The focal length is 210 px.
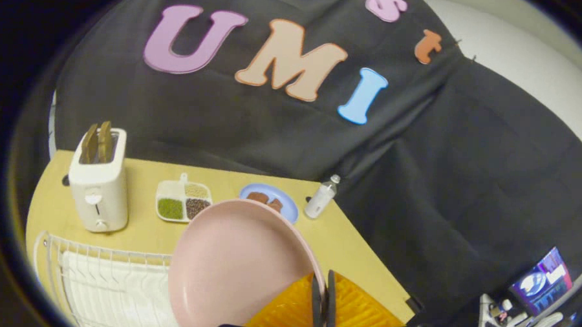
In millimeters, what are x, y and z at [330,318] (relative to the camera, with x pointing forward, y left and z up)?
(70, -15, -81)

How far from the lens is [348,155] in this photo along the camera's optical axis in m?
1.128

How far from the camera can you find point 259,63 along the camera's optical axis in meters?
0.703

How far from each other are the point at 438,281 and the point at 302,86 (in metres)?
1.313

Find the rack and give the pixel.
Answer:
(103, 287)

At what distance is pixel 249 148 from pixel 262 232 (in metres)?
0.757

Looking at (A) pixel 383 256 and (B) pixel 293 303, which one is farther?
(A) pixel 383 256

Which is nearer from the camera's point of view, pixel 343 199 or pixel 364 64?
pixel 364 64

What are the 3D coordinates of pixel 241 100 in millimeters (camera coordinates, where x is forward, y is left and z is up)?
(774, 196, 281)

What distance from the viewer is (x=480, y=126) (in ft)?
2.686

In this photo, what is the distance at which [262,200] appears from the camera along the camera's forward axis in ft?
2.336

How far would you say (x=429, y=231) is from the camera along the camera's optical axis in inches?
35.66

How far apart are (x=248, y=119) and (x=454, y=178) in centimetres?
107.2

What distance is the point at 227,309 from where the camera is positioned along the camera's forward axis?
0.161 m

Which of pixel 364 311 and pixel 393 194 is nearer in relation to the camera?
pixel 364 311

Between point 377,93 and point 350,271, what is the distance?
93.6cm

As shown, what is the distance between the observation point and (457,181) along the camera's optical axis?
34.09 inches

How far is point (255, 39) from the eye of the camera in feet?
2.060
